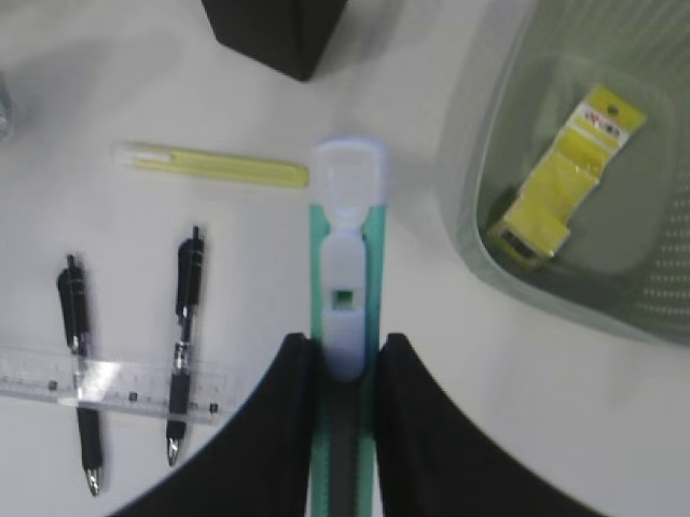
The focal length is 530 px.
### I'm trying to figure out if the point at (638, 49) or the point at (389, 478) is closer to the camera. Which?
The point at (389, 478)

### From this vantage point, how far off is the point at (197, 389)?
33.3 cm

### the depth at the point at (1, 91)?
36.9 cm

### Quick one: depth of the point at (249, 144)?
37.0 cm

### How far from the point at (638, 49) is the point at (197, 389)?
37.2 cm

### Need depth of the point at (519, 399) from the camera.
34.1 cm

